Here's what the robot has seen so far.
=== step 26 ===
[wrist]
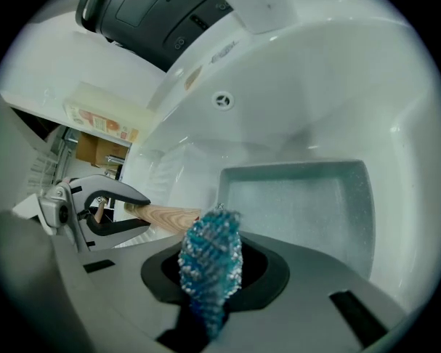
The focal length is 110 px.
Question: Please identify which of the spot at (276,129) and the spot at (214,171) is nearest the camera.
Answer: The spot at (276,129), by the look of it.

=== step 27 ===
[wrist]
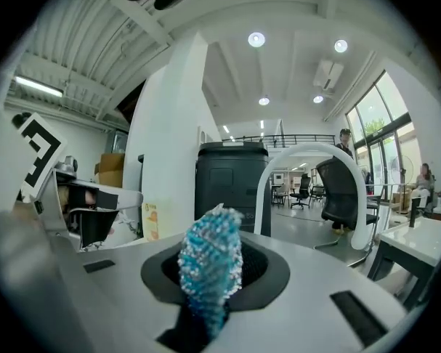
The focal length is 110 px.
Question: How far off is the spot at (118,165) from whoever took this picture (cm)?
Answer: I'd estimate 106.6 cm.

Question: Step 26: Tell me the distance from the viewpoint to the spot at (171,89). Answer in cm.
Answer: Depth: 17.8 cm.

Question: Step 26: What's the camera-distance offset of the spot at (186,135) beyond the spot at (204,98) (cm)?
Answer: 7.1 cm behind.

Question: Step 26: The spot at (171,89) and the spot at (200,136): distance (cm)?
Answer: roughly 12.2 cm

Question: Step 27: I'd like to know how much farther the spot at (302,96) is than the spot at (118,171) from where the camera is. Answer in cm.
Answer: Looks like 273.1 cm.

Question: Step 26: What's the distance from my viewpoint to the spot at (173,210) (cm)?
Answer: Maybe 13.9 cm.

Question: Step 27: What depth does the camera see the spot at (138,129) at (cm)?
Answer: I'd say 110.2 cm.

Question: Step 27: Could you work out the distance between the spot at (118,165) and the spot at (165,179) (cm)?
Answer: I'd say 118.2 cm.

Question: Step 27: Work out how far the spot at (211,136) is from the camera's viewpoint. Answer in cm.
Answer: About 265.6 cm from the camera.

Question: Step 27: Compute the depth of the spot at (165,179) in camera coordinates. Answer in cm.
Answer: Roughly 47.0 cm from the viewpoint.

